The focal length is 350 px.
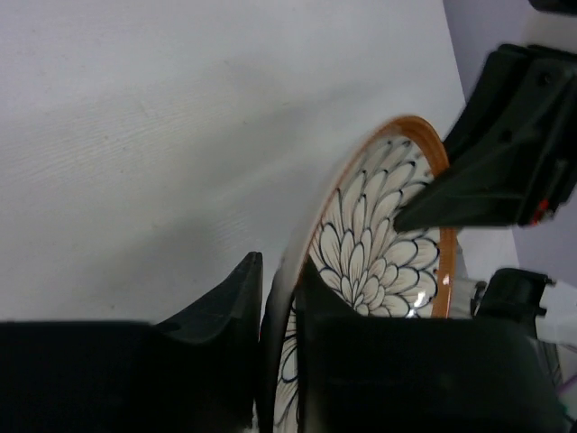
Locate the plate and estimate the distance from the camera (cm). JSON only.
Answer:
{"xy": [379, 235], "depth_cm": 22.4}

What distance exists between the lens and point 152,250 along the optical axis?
322mm

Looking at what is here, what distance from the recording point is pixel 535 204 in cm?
22.0

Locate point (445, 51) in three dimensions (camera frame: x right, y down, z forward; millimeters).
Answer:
(273, -299, 614)

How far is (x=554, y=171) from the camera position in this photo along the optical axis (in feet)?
0.680

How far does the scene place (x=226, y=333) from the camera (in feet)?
0.220

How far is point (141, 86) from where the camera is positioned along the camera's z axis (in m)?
0.313

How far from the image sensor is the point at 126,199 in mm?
308

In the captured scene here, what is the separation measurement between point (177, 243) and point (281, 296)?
0.248 metres

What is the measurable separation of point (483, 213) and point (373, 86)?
327 mm

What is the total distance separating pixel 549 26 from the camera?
206 millimetres

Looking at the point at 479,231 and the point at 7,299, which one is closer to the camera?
the point at 7,299

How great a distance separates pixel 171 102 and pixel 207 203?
101 millimetres

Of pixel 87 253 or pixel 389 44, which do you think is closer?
pixel 87 253

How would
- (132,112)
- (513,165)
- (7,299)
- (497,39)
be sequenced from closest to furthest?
(513,165), (7,299), (132,112), (497,39)

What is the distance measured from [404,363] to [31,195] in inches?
12.48

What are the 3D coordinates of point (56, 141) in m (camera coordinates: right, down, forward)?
(-0.186, -0.064, 0.276)

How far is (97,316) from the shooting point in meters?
0.296
